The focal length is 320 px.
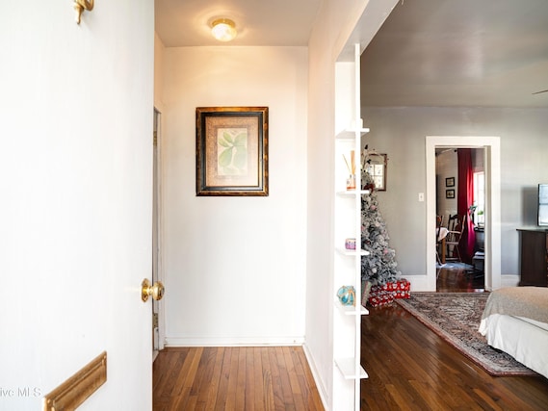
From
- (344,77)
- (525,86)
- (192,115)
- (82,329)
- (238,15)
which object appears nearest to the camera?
(82,329)

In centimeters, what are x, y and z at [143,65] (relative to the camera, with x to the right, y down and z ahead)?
(-40, -42, 95)

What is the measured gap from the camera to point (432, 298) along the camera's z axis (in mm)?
4346

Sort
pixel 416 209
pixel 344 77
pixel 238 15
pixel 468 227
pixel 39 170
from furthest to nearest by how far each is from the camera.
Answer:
pixel 468 227 > pixel 416 209 > pixel 238 15 > pixel 344 77 > pixel 39 170

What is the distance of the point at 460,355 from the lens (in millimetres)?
2712

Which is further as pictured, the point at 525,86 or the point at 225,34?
the point at 525,86

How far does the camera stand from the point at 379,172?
473cm

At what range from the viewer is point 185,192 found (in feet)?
9.36

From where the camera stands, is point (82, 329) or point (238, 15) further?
point (238, 15)

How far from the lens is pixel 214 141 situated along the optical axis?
113 inches

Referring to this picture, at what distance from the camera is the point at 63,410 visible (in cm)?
53

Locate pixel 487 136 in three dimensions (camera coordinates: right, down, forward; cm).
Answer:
(314, -102, 483)

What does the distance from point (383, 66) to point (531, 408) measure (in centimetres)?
303

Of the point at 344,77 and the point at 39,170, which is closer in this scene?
the point at 39,170

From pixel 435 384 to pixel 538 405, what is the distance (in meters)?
0.56

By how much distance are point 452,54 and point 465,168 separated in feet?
17.4

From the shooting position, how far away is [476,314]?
12.1 feet

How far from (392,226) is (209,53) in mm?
3450

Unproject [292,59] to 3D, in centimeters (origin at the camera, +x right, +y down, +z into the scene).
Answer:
(16, -132, 289)

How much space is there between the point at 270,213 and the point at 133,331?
2.07 metres

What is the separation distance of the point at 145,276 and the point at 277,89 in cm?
234

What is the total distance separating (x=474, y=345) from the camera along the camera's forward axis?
2.88 meters

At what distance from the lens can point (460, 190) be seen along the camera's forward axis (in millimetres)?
7661
